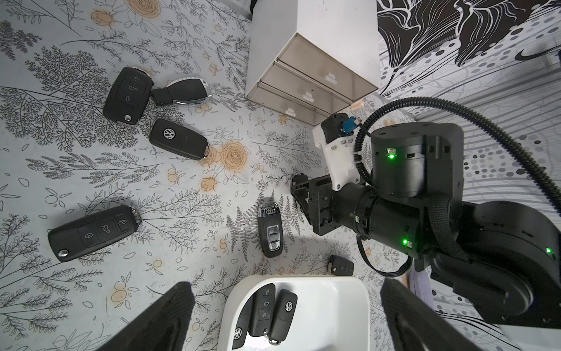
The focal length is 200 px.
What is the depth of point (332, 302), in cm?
37.7
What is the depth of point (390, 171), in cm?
17.9
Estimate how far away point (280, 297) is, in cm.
30.2
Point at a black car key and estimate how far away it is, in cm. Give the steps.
Position in the image: (84, 235)
Edges: (87, 215), (99, 248)
Apparent size = √((99 − 87)² + (248 − 215)²) = 35 px
Real size ≈ 3.3 cm
Distance = focal length × real size / apparent size = 200 × 3.3 / 35 = 18.9 cm
